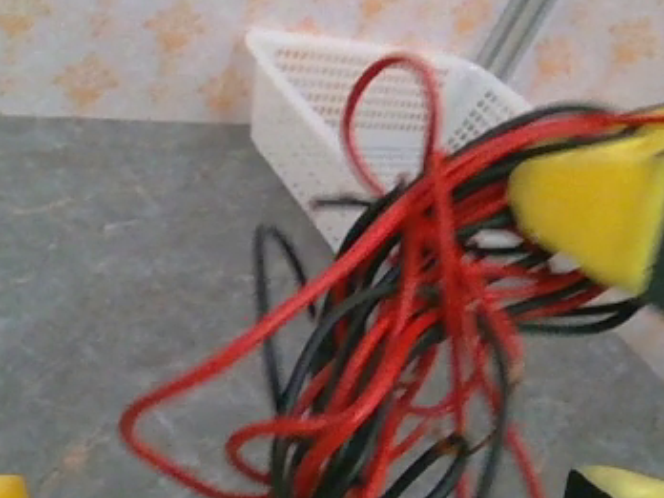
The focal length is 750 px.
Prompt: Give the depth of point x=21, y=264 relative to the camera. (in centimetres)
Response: 50.5 cm

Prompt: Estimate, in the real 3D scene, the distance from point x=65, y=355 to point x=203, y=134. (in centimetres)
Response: 33.0 cm

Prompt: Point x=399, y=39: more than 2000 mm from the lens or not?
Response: no

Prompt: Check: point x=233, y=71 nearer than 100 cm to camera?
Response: yes

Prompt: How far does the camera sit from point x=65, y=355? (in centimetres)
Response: 46.3 cm

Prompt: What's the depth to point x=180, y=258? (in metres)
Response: 0.579 m

